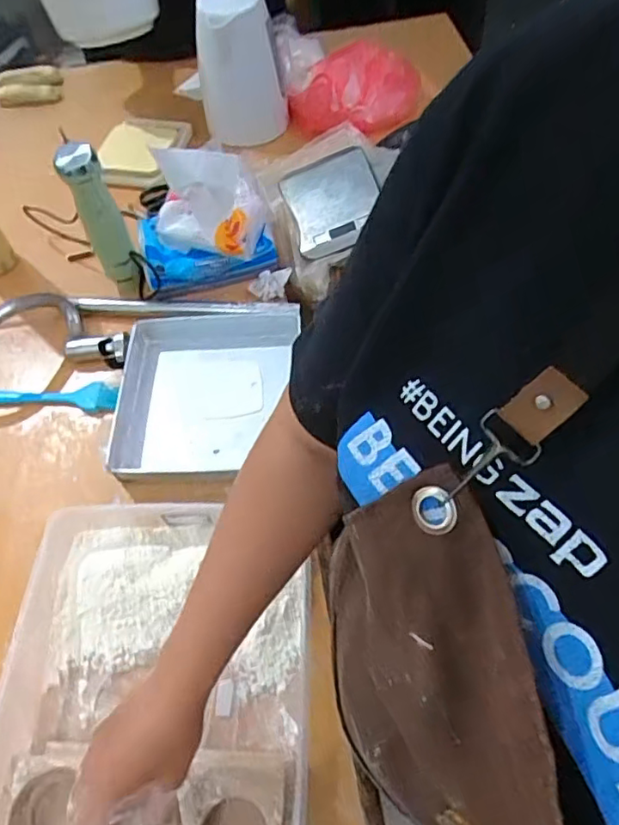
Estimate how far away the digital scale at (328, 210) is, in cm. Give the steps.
Edges: (292, 218), (379, 184)
Physical size ≈ 14.0 cm
Size in pixels = √((379 − 292)² + (218 − 184)²) = 93 px
Focal length ≈ 580 px
Depth = focal length × physical size ÷ size in pixels = 580 × 14.0 ÷ 93 = 87.3 cm
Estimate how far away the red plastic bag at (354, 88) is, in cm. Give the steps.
Edges: (288, 95), (422, 94)
Physical size ≈ 24.3 cm
Size in pixels = √((422 − 288)² + (95 − 94)²) = 134 px
Depth = focal length × physical size ÷ size in pixels = 580 × 24.3 ÷ 134 = 105.2 cm
